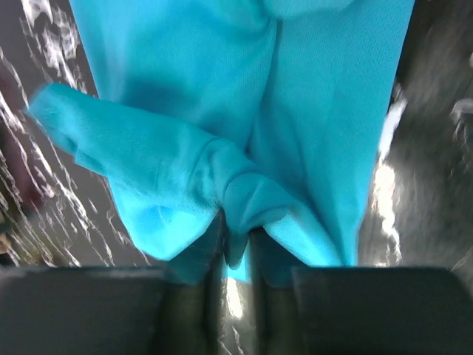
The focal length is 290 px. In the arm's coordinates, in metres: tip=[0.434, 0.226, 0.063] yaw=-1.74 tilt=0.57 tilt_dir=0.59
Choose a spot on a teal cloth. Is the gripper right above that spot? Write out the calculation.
Teal cloth: at (242, 107)
Going straight down, the gripper lands at: (268, 176)
Offset right in the image ≈ -0.009 m
Offset up in the image ≈ 0.050 m
Image right, in the arm's axes = (cos(yaw), sin(yaw)) = (cos(-1.74), sin(-1.74)) = (-0.168, -0.986)
Image up, in the arm's axes = (-sin(yaw), cos(yaw)) = (0.986, -0.168)
Move = offset right × image right + offset up × image up = -0.009 × (-0.168, -0.986) + 0.050 × (0.986, -0.168) = (0.051, 0.000) m
New position = tip + move = (0.434, 0.226) + (0.051, 0.000) = (0.485, 0.226) m
Length of the move = √(0.051² + 0.000²) = 0.051 m
Lined up (within 0.02 m)? 0.051 ≥ 0.02, so no
